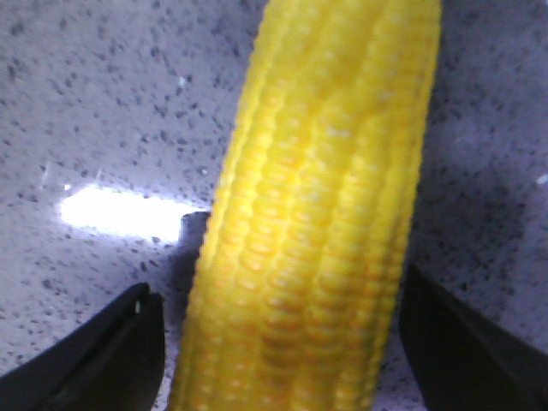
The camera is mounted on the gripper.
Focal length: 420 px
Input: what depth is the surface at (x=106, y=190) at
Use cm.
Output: 13.5cm
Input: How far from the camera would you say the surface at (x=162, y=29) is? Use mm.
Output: 129mm
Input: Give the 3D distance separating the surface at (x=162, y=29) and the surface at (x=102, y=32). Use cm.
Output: 1.8cm
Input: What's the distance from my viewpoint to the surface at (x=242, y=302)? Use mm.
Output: 92mm
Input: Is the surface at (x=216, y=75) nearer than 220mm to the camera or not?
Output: Yep
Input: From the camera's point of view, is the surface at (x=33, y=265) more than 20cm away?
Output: Nope
